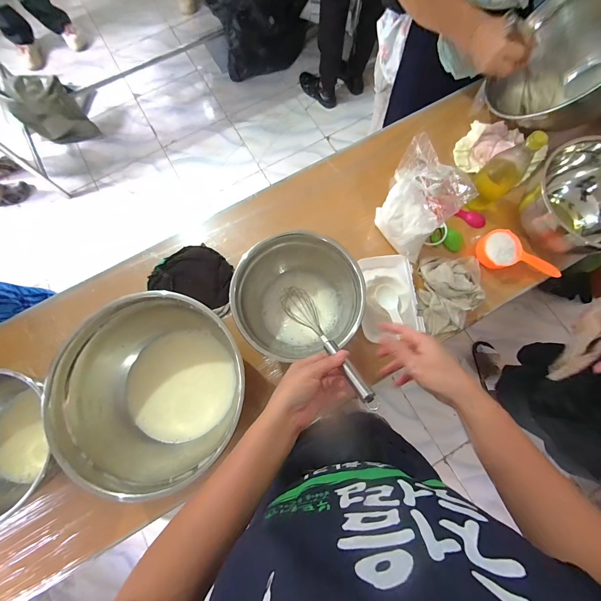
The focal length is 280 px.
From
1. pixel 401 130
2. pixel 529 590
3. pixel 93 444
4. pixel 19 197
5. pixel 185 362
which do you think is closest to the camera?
pixel 529 590

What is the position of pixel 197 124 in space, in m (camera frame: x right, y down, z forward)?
(-0.555, -0.948, 1.530)

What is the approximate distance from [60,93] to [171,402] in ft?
5.322

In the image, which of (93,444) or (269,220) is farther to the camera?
(269,220)

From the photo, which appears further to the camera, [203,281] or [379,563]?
[203,281]

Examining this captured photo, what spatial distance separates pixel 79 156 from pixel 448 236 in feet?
5.996

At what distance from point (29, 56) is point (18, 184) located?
0.719 metres

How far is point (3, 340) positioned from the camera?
21.75 inches

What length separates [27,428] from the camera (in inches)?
20.13

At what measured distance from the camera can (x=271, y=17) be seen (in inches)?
57.29

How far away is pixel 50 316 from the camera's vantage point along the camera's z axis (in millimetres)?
573

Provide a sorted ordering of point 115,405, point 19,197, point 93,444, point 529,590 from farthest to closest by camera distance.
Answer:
point 19,197 > point 115,405 > point 93,444 > point 529,590

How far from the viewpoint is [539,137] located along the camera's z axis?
0.444m

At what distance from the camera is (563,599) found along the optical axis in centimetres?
16.9

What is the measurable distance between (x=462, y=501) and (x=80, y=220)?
178.4cm

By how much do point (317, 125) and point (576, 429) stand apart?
5.257 ft

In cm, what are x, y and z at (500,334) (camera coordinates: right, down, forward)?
(80.4, 13.5, 113.9)

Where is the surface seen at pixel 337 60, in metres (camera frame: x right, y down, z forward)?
(0.178, -1.150, 1.359)

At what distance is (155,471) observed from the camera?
0.428m

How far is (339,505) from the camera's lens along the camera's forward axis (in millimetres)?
238

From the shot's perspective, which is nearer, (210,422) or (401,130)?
(210,422)

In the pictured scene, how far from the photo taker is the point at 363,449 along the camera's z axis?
36.9cm

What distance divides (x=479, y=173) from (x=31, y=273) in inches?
71.81
